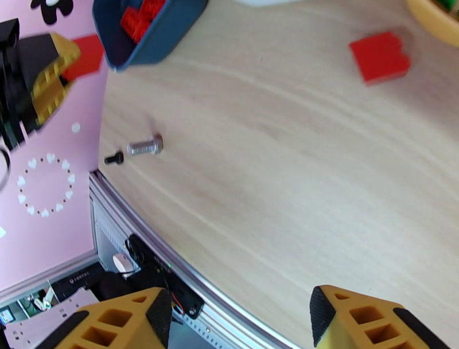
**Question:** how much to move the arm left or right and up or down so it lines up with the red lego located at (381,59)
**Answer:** 100 mm to the right and 101 mm up, roughly.

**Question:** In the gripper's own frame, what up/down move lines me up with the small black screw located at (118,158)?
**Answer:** The up/down move of the end effector in its own frame that lines it up with the small black screw located at (118,158) is 58 mm down.

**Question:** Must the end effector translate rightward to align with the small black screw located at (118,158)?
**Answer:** No.

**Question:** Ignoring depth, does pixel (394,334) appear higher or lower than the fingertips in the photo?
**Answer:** In the photo, pixel (394,334) appears lower than the fingertips.

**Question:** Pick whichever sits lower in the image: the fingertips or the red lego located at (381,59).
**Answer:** In the image, the fingertips appear lower than the red lego located at (381,59).

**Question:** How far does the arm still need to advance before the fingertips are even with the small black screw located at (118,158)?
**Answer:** 306 mm along the approach axis.

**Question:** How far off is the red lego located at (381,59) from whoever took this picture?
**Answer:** Depth: 130 mm.

